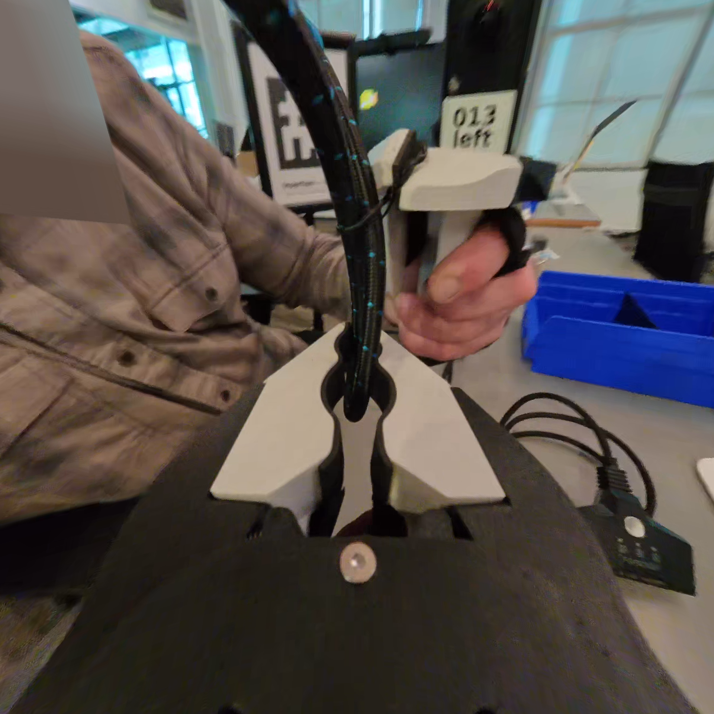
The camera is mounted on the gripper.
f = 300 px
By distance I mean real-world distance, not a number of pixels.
- Distance from the spot at pixel [19, 517] to the spot at pixel [236, 183]?
- about 36.5 centimetres
- How far off is the spot at pixel [19, 517] from whoever took this picture?
- about 21.5 centimetres
- I want to know how far the spot at pixel [236, 183] is from the camera.
- about 35.5 centimetres
- Taking the spot at pixel [241, 380] as the reference, how far behind it is the spot at pixel [335, 53] in depth?
- about 25.7 centimetres
